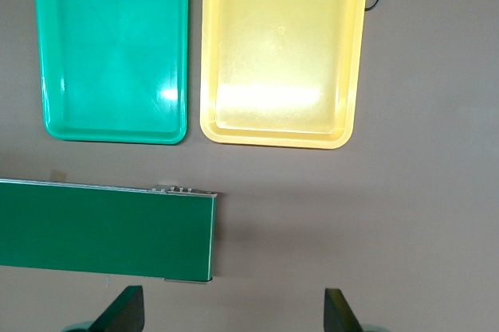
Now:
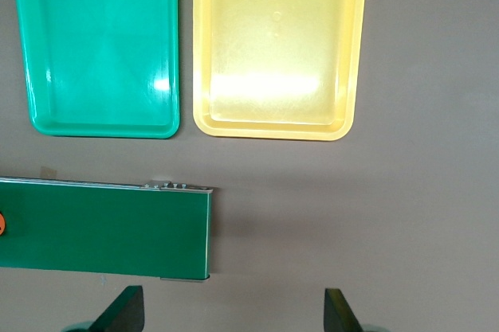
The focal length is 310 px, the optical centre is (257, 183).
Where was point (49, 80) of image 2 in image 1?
[62, 88]
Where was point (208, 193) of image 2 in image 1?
[213, 197]
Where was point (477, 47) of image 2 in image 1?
[470, 63]
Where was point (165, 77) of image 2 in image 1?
[173, 86]
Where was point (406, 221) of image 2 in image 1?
[403, 228]
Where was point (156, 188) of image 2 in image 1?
[163, 191]
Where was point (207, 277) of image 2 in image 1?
[210, 279]
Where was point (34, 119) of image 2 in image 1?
[47, 124]
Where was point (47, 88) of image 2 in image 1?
[61, 95]
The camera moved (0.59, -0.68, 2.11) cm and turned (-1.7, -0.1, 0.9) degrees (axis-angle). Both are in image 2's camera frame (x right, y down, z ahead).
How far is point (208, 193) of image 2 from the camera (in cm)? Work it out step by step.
In image 1: (213, 197)
Lens distortion: small
With the camera's turn undone = (213, 197) rotated by (1.7, 0.1, -0.9) degrees = (214, 188)
Parallax in x = 214 − 208 = 6 px, too small to triangulate
Estimated depth ≈ 49.6 cm
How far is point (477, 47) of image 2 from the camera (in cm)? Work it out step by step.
In image 1: (470, 63)
Lens distortion: small
With the camera's turn undone = (470, 63) rotated by (1.7, 0.1, -0.9) degrees = (471, 49)
Parallax in x = 471 − 477 = -6 px, too small to triangulate
Estimated depth ≈ 50.7 cm
